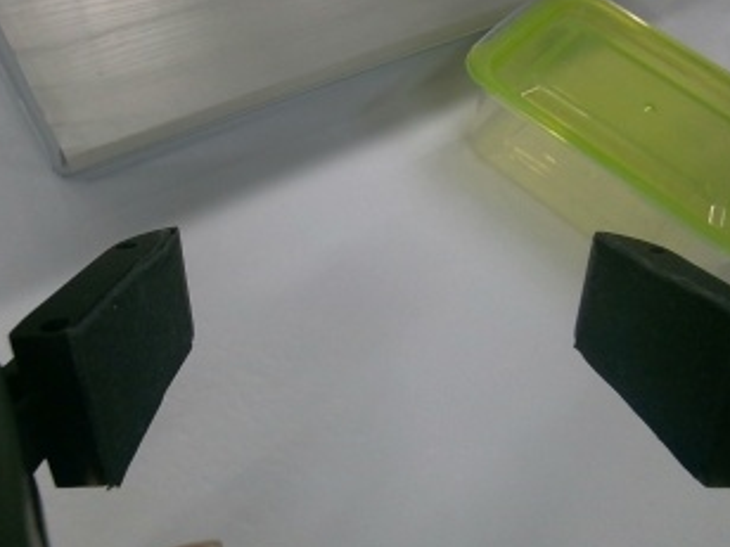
* **lens-to-pale slab @ (205,60) distance:** 246mm.
* **camera-to-pixel (122,264) distance:** 86mm.
* **measured distance the pale slab @ (205,60) to pixel (202,526):** 204mm.
* **depth order pixel (548,185) vs pixel (463,446) - farther:** Pixel (548,185).
